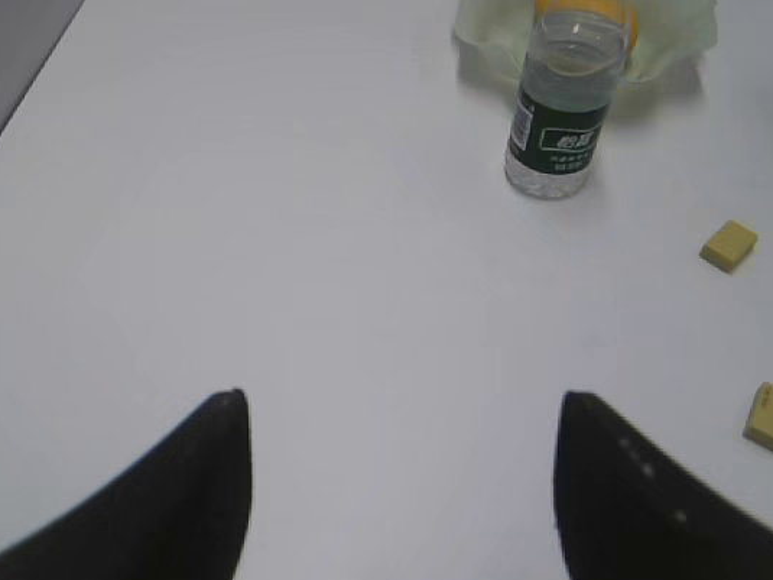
(1) The bottle seen at (568, 90) sits on which side of the fingers, left or right?
Solution: Right
(2) how far ahead along the gripper direction is the bottle seen at (568, 90)
[mm]
Solution: 336 mm
